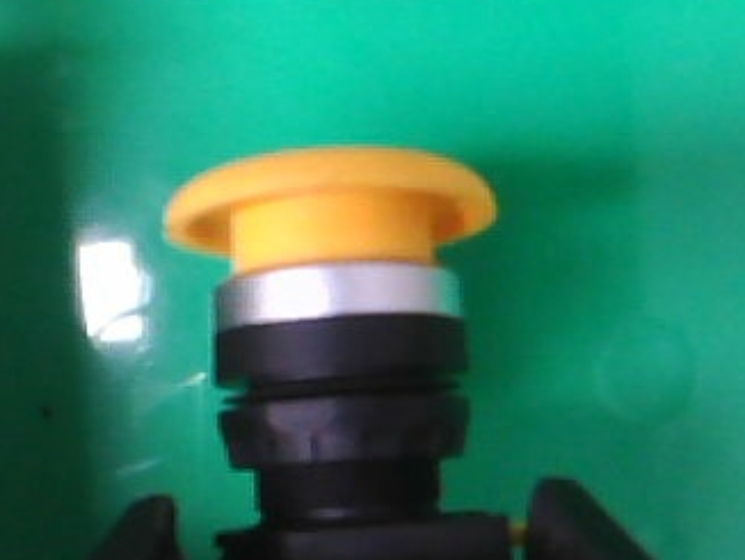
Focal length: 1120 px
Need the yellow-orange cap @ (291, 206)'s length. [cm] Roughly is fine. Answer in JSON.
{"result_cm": 4}

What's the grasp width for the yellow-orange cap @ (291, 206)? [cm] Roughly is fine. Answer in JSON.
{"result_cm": 1}

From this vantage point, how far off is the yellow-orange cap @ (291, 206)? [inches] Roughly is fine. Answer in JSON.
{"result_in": 5}

